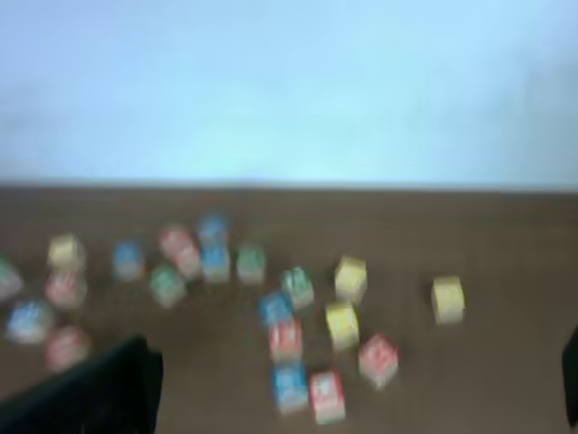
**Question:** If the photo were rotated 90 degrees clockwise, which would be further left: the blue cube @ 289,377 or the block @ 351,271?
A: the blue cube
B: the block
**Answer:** A: the blue cube

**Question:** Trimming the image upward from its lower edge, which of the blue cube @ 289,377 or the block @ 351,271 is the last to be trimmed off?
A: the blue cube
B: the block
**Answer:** B: the block

